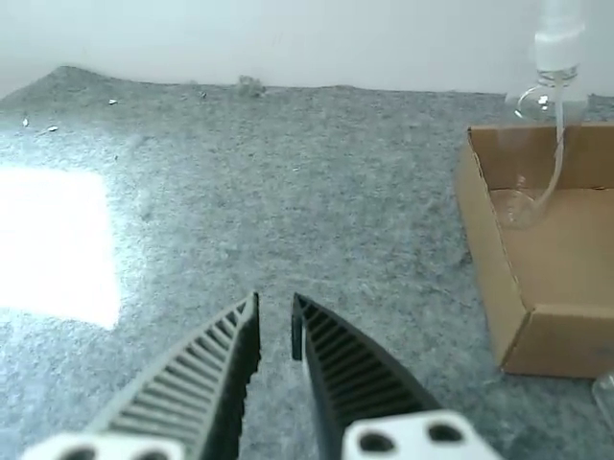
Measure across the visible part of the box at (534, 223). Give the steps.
Real size ≈ 13.9 cm
Endpoints: (534, 126), (534, 375)
Size in the image = 375 − 126 = 249 px
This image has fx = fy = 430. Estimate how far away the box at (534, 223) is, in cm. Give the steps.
Distance from the camera = focal length × real size ÷ size in the image = 430 × 13.9 ÷ 249 = 24.0 cm
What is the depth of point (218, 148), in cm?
40.0
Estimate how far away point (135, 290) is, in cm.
28.3
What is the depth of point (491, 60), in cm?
41.5
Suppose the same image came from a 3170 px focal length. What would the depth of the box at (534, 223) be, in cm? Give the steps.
Distance from the camera = focal length × real size ÷ size in the image = 3170 × 13.9 ÷ 249 = 177.0 cm
